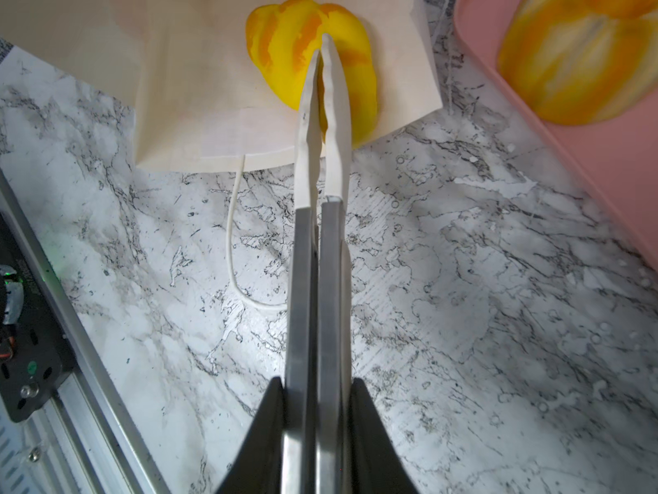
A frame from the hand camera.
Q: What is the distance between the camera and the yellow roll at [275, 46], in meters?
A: Roughly 0.155 m from the viewpoint.
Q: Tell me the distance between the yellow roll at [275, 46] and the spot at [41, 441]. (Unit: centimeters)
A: roughly 34.5 cm
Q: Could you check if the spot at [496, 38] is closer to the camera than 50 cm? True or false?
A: true
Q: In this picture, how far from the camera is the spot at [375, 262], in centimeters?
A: 19.5 cm.
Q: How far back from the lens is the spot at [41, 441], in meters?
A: Roughly 0.231 m.
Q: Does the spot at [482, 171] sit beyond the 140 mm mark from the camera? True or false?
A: true
